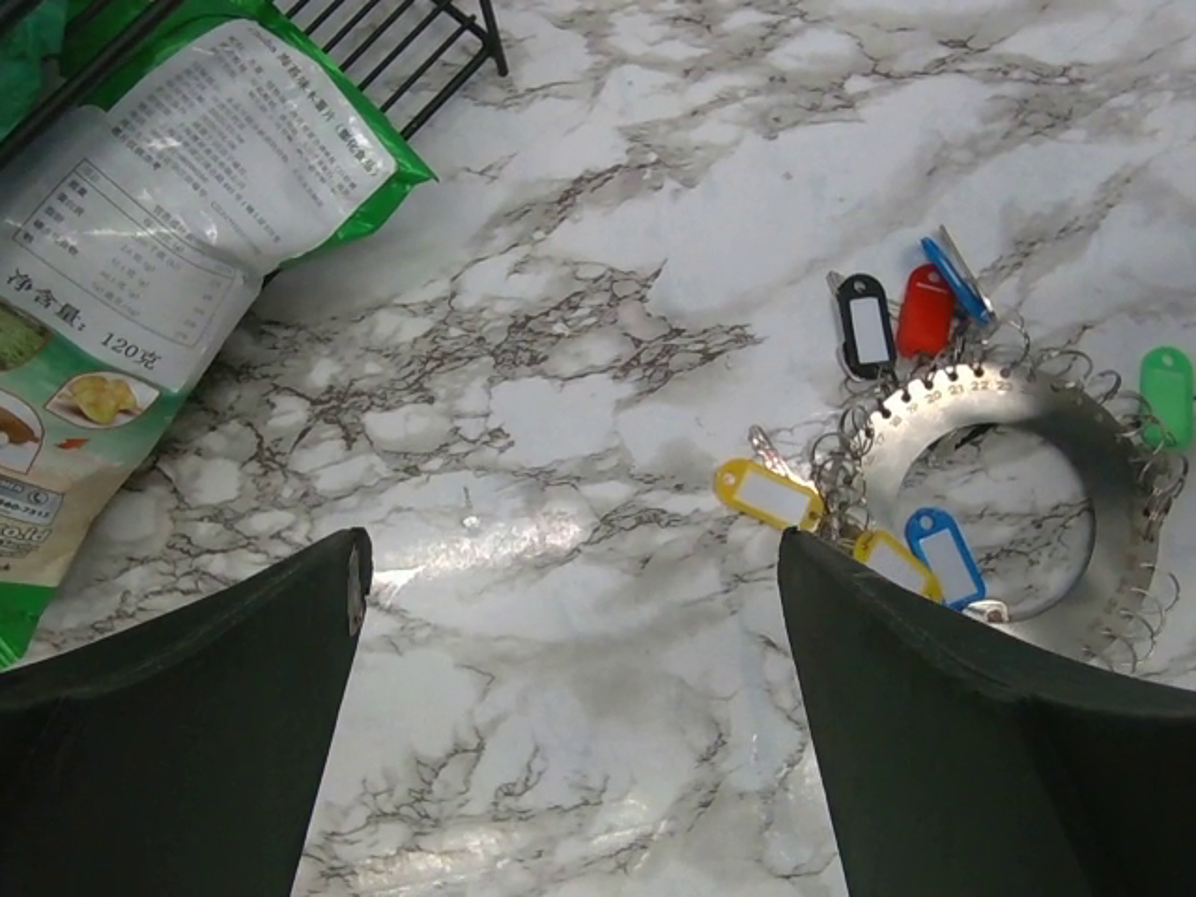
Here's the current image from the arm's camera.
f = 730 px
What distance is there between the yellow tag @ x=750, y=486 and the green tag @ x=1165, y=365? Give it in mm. Estimated: 197 mm.
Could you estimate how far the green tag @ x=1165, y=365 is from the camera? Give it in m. Approximately 0.327 m.
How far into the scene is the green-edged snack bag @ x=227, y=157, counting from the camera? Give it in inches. Roughly 9.9 in.
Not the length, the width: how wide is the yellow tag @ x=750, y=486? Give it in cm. Best guess: 2.1 cm.
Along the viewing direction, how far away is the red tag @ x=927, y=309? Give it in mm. Somewhere near 330 mm.
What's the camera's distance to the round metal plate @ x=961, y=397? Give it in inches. Estimated at 12.5 in.
